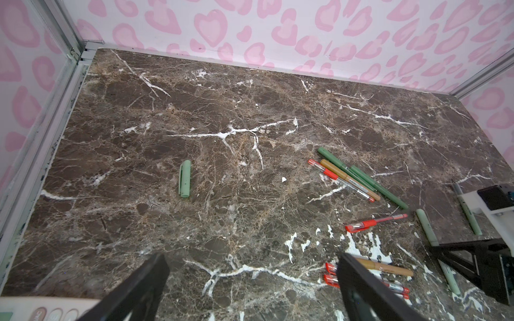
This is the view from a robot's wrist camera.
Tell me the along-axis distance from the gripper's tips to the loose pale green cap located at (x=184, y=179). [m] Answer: ~0.183 m
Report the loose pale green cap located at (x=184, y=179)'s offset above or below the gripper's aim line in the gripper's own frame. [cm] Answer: down: 6.8 cm
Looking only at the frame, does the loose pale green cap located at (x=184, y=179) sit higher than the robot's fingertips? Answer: yes
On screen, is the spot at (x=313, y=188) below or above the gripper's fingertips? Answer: above
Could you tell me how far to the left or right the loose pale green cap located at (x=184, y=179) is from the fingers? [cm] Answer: left: 10.7 cm
